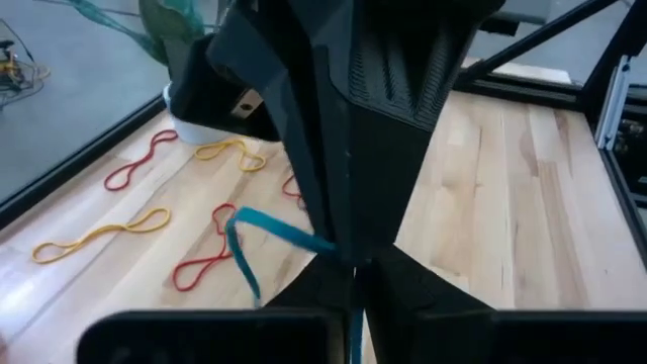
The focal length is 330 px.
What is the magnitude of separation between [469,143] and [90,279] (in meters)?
0.542

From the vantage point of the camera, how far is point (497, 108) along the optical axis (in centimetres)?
60.4

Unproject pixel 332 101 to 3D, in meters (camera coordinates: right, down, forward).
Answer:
(0.001, -0.019, 0.076)

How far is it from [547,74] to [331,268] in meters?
0.797

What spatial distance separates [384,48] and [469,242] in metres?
0.360

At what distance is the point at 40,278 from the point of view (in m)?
0.346

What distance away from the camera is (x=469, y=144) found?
1.725 feet

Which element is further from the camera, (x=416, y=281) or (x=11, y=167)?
(x=11, y=167)

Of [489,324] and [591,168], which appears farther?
[591,168]

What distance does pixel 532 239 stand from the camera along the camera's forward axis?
0.390m

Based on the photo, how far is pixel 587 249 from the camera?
38.0 cm

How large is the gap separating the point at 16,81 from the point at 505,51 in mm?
3256

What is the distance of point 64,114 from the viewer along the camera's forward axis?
7.163 feet

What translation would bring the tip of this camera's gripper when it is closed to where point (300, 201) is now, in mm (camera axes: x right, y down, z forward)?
(-43, 3, 317)

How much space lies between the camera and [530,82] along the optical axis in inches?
24.94

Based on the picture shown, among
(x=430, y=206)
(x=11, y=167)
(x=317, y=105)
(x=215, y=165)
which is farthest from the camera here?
(x=11, y=167)

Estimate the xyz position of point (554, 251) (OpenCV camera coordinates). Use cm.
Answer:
(26.6, 7.7, 37.8)

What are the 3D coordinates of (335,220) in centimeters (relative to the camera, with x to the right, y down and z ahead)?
(0.2, 0.8, 7.7)

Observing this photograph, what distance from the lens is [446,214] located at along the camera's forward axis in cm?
41.7

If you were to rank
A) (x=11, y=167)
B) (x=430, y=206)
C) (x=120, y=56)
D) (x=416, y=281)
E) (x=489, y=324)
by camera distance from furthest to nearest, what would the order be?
(x=120, y=56) → (x=11, y=167) → (x=430, y=206) → (x=416, y=281) → (x=489, y=324)

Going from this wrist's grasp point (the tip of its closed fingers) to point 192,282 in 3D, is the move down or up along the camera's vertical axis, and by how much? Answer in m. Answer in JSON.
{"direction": "down", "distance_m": 0.084}

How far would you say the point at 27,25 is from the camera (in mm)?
3144

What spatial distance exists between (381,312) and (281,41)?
0.251 ft

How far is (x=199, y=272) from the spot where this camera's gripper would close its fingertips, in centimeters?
29.5

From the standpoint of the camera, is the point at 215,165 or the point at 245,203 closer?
the point at 245,203

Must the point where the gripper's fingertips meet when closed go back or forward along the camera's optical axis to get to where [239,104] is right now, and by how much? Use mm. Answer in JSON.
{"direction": "forward", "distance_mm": 39}

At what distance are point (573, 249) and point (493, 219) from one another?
9.0cm
